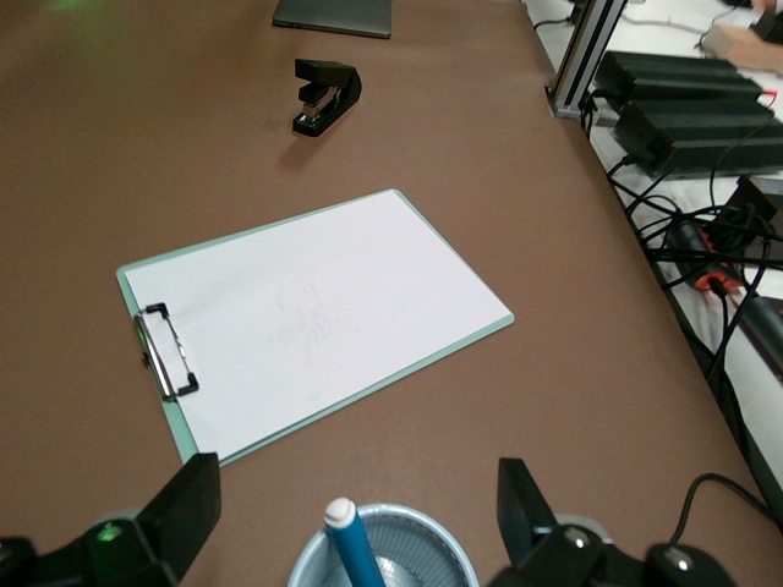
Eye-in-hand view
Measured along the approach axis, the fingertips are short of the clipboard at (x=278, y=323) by 26cm.
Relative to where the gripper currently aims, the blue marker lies 1cm to the left and 2cm down.
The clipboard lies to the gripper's left.
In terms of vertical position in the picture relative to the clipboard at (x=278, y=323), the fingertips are further down.
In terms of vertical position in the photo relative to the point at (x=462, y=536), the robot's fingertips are further up.
